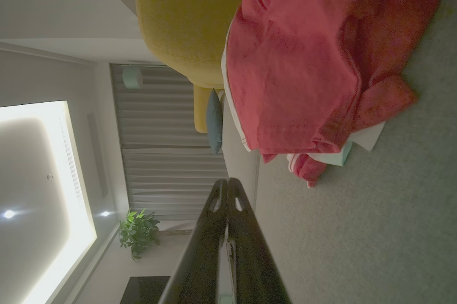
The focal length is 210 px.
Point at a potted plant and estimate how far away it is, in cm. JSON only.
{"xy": [137, 232], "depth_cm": 353.8}
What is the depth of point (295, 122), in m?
0.158
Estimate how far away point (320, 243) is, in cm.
20.3
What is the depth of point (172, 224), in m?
4.312
